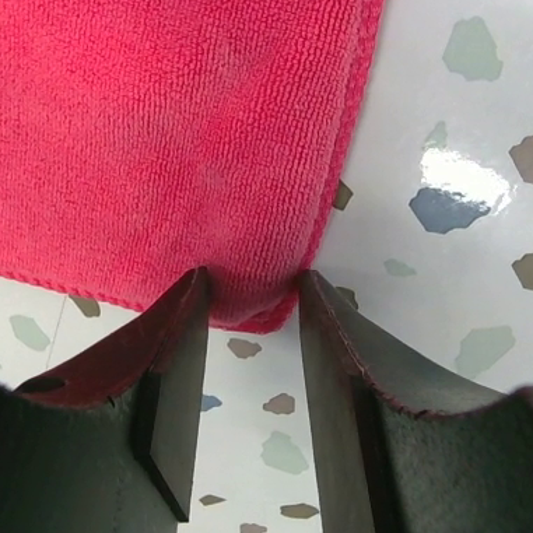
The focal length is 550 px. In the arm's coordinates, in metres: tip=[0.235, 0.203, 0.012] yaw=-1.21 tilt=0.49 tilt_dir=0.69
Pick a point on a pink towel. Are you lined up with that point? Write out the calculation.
Pink towel: at (83, 83)
Where the gripper would land: (252, 283)
Error right in the image: about -0.042 m
Error up in the image: about 0.052 m
Image right, in the arm's axes = (cos(yaw), sin(yaw)) = (cos(-1.21), sin(-1.21)) = (0.353, -0.936)
Image up, in the arm's axes = (-sin(yaw), cos(yaw)) = (0.936, 0.353)
Move = error right * image right + error up * image up = -0.042 * (0.353, -0.936) + 0.052 * (0.936, 0.353) = (0.034, 0.058) m
Goal = tip + move = (0.235, 0.203) + (0.034, 0.058) = (0.269, 0.261) m
Length of the move = sqrt(0.034^2 + 0.058^2) = 0.067 m
Lined up (within 0.02 m)? 0.067 >= 0.02, so no
